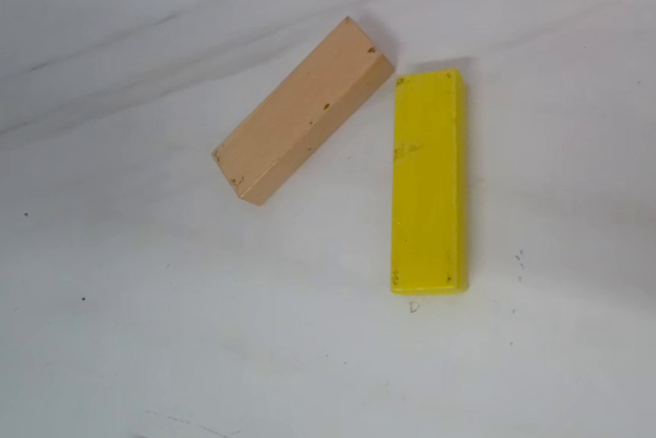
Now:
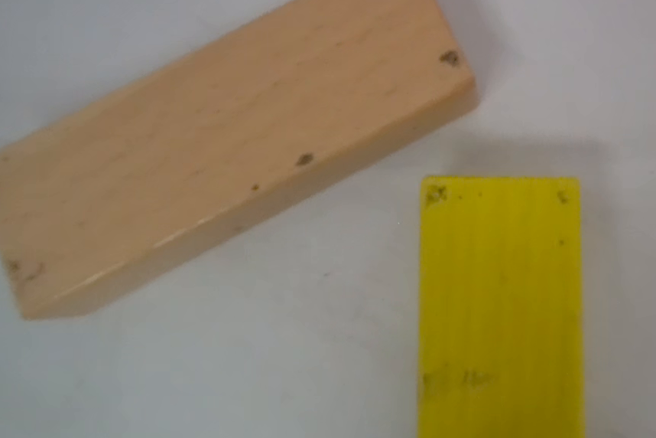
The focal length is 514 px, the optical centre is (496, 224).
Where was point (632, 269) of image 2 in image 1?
[471, 110]
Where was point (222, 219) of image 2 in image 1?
[302, 140]
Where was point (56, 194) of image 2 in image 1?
[243, 150]
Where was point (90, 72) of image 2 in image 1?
[244, 113]
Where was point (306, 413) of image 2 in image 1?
[351, 213]
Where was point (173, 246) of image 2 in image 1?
[287, 156]
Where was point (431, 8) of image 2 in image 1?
[361, 34]
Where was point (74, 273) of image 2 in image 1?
[254, 174]
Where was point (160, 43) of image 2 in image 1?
[267, 92]
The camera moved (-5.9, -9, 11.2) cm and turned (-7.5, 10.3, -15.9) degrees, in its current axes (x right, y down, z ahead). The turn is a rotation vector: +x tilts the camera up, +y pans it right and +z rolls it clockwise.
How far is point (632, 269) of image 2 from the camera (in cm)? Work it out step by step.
Match in image 1: (471, 110)
Lens distortion: small, but non-square pixels can throw off triangulation
Depth: about 10.1 cm
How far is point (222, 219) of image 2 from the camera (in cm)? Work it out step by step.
Match in image 1: (302, 140)
Lens distortion: small, but non-square pixels can throw off triangulation
Depth: about 9.2 cm
